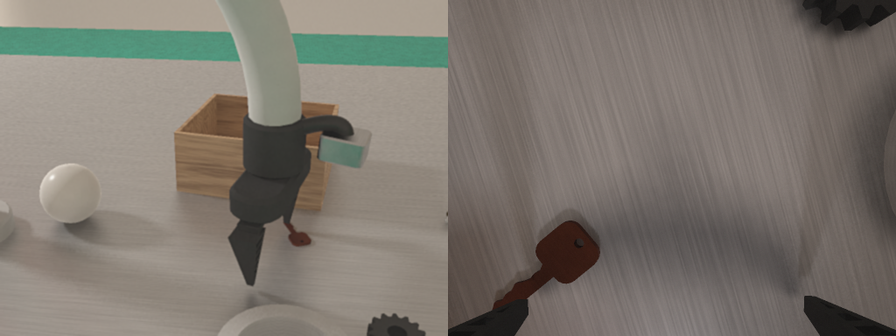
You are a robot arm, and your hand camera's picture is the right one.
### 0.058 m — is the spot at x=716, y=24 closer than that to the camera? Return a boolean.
false

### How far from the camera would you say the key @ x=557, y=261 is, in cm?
about 12.1 cm

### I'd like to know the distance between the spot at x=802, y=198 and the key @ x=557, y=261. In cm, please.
about 10.4 cm

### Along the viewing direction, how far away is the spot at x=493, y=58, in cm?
about 11.9 cm

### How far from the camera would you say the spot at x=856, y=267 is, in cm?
about 12.4 cm

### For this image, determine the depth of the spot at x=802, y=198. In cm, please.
about 12.2 cm

